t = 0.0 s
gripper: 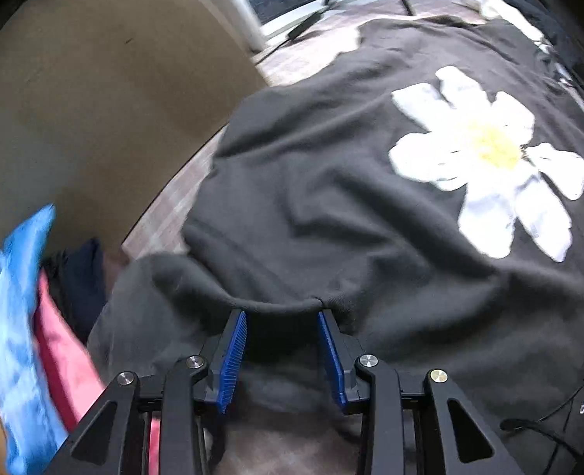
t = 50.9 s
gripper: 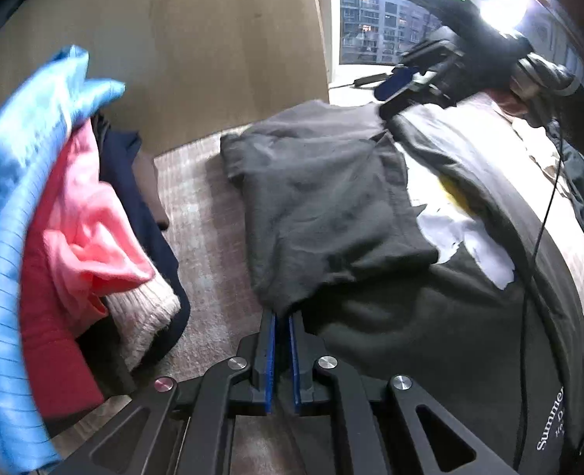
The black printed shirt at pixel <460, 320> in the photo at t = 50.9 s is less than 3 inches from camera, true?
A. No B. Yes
A
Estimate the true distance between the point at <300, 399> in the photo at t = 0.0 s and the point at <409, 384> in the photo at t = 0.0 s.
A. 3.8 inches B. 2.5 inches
A
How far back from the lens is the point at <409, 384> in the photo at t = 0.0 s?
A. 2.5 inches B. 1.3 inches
A
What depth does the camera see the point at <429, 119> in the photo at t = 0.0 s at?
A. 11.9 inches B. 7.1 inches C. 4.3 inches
B
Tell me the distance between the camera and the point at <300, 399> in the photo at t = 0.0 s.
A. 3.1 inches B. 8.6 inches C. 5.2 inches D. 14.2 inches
C
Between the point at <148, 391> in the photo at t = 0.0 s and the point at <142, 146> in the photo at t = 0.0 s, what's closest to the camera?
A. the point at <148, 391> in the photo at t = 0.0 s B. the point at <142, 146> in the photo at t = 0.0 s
A
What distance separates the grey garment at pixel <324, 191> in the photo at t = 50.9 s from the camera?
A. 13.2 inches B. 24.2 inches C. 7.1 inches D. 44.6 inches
C
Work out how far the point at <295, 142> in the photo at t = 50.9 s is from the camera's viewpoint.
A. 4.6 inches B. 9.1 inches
B
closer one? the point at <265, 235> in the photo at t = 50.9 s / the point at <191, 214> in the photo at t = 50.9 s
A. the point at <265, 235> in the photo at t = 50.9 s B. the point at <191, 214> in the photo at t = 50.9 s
A
